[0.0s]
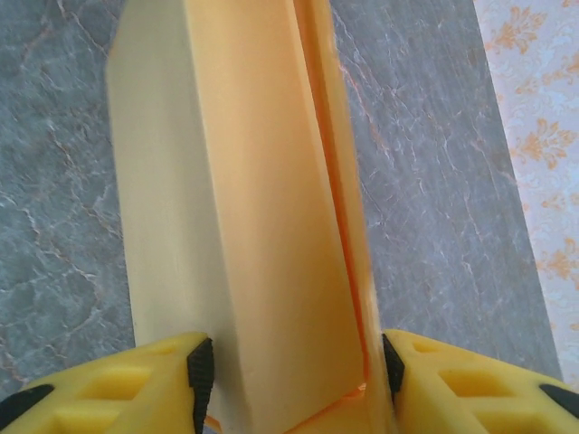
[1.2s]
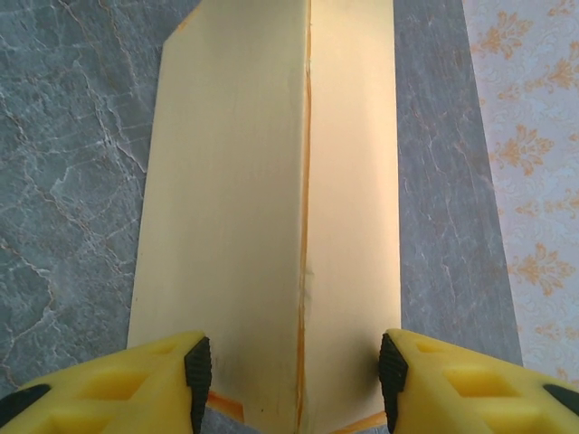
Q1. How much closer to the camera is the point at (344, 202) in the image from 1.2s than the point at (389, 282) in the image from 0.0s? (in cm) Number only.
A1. 17

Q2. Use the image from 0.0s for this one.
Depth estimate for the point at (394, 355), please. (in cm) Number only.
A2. 8

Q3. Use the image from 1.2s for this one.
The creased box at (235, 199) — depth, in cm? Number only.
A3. 10

